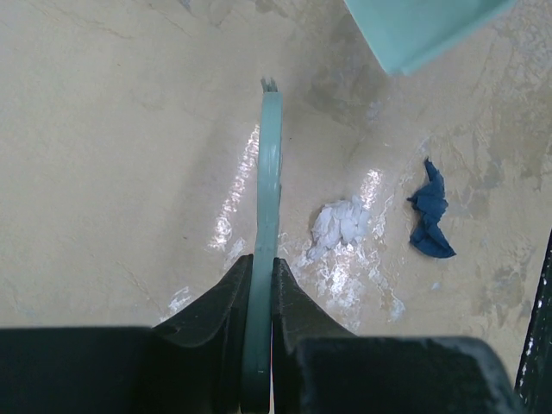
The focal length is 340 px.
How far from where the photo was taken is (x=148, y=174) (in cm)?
32.5

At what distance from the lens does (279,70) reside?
34.9cm

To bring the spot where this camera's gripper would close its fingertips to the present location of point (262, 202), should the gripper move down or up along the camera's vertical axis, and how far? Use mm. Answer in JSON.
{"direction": "up", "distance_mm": 28}

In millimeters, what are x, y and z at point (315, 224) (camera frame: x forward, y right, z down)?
(323, 32, 14)

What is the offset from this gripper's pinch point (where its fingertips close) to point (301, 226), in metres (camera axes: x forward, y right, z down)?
(0.186, 0.028, -0.008)

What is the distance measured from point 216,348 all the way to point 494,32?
464mm

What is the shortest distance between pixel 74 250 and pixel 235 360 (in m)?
0.286

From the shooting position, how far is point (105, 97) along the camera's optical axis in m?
0.329

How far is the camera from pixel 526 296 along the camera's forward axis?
0.348 m

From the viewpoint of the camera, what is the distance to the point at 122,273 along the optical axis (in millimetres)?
313

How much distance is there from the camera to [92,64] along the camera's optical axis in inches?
13.05

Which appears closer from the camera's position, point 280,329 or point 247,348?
point 280,329

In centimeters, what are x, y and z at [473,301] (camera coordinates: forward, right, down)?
(34.2, 19.7, 9.4)

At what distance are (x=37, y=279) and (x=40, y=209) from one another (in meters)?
0.065

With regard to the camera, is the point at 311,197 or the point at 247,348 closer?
the point at 247,348

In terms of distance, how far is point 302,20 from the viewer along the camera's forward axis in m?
0.357

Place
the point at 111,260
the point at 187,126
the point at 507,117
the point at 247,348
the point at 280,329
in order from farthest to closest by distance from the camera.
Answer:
the point at 507,117 > the point at 187,126 > the point at 111,260 > the point at 247,348 > the point at 280,329

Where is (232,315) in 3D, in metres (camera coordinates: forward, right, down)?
(0.086, -0.013, 0.027)

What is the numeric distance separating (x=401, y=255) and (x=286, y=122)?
0.588ft

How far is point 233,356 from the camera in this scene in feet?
0.283

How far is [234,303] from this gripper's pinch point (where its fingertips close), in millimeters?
55

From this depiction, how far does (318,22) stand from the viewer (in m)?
0.358

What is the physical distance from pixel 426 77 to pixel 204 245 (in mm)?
295

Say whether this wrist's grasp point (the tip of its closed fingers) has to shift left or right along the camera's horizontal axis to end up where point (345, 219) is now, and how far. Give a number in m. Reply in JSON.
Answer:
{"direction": "right", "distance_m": 0.068}

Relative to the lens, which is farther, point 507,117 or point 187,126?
point 507,117

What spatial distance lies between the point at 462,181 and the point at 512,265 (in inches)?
4.02

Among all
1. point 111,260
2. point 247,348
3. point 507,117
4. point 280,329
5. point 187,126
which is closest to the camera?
point 280,329
